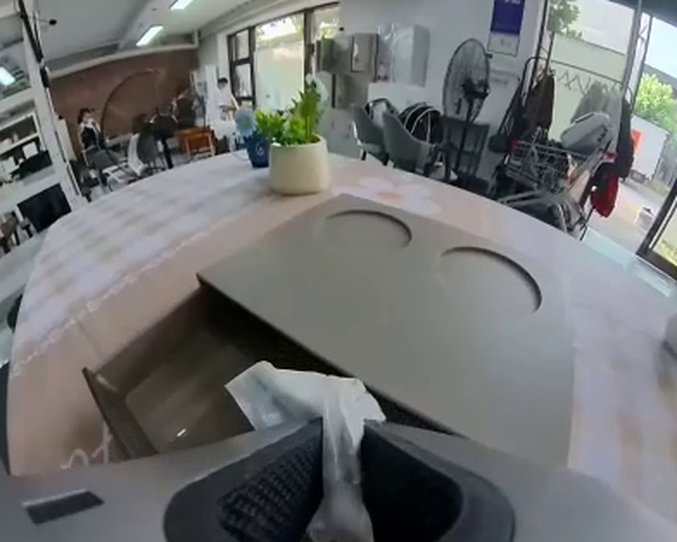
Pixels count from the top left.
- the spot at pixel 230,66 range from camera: 4.3 m
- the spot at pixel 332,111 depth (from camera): 3.1 m
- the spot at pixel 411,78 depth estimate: 2.4 m
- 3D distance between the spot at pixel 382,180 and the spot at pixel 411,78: 2.8 m
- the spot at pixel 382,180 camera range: 0.5 m
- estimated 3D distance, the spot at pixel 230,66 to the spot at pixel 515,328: 6.2 m
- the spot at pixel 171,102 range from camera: 4.2 m
